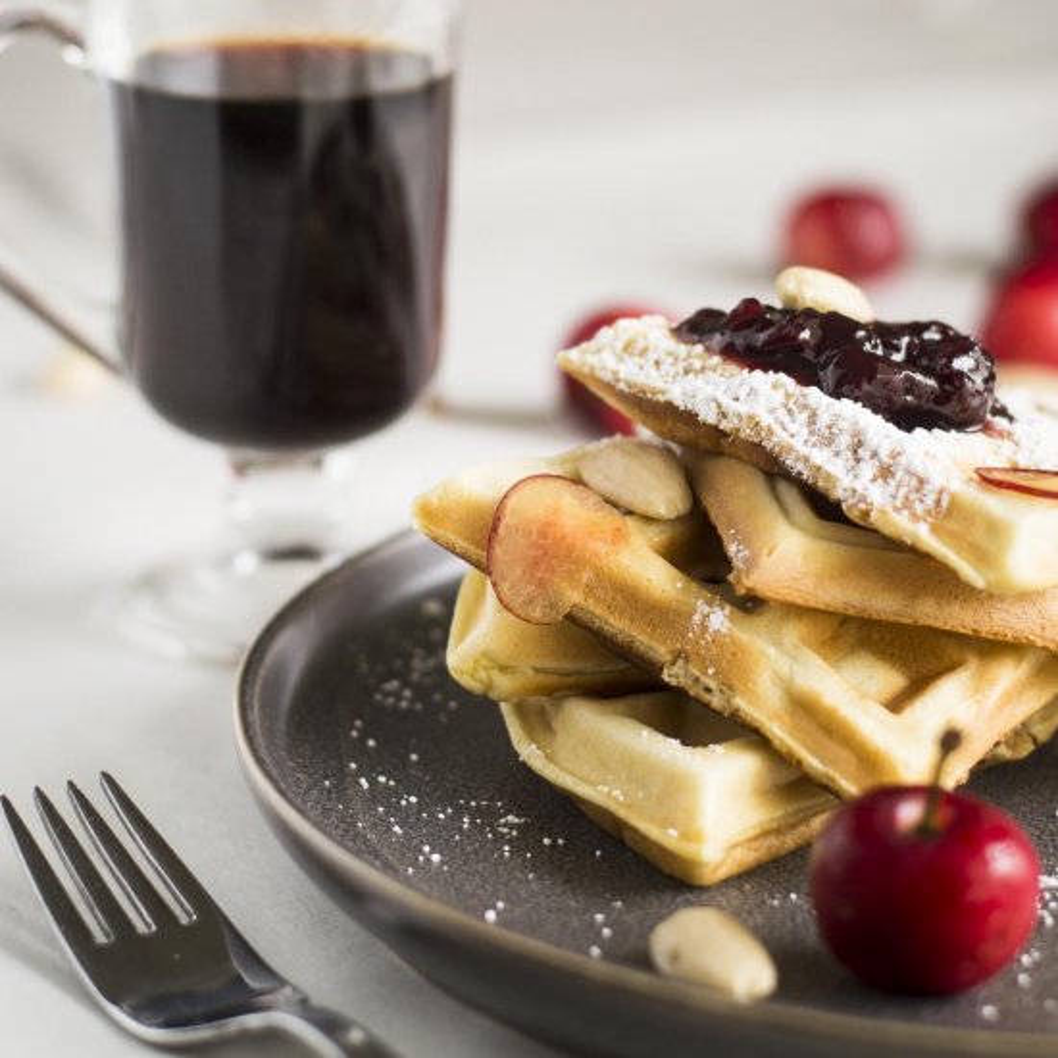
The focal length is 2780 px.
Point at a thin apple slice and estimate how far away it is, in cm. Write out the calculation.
Pixel: (549, 545)
Edge pixels: (512, 612), (583, 485)
Span in pixels = √((583 - 512)² + (612 - 485)²) = 145 px
True span ≈ 2.1 cm
Depth = focal length · true span / span in pixels = 2780 · 2.1 / 145 = 40.3 cm
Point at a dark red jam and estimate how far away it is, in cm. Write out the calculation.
Pixel: (858, 360)
Edge pixels: (678, 326), (1001, 406)
Span in pixels = √((1001 - 678)² + (406 - 326)²) = 333 px
True span ≈ 4.9 cm
Depth = focal length · true span / span in pixels = 2780 · 4.9 / 333 = 40.9 cm
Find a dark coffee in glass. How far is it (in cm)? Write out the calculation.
Pixel: (281, 235)
Edge pixels: (274, 451), (289, 39)
Span in pixels = √((289 - 274)² + (451 - 39)²) = 412 px
True span ≈ 7.4 cm
Depth = focal length · true span / span in pixels = 2780 · 7.4 / 412 = 49.9 cm
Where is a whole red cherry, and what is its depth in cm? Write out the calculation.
Pixel: (924, 889)
Edge pixels: (810, 872), (1035, 906)
Span in pixels = √((1035 - 810)² + (906 - 872)²) = 228 px
True span ≈ 2.9 cm
Depth = focal length · true span / span in pixels = 2780 · 2.9 / 228 = 35.4 cm
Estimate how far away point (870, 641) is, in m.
0.410
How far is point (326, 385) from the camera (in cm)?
51.2
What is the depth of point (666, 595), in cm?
39.7
